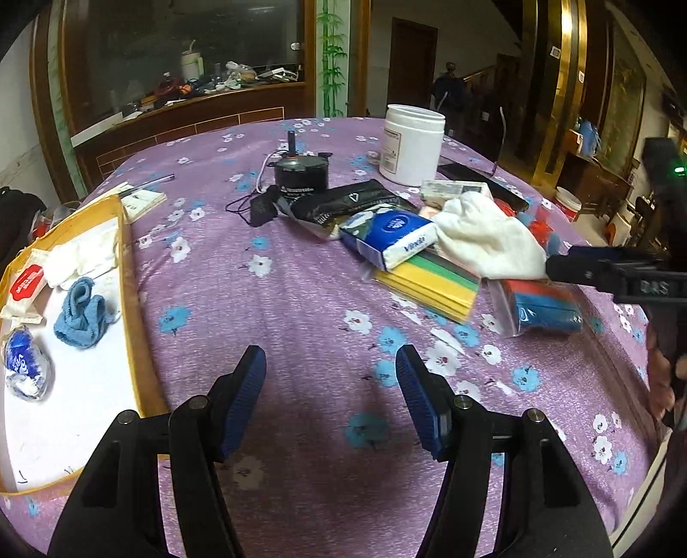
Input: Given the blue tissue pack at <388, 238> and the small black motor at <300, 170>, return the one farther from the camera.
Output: the small black motor
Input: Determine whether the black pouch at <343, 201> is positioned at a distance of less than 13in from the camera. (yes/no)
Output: yes
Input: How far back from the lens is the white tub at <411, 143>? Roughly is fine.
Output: 12in
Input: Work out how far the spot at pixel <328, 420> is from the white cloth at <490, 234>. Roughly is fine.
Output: 7in
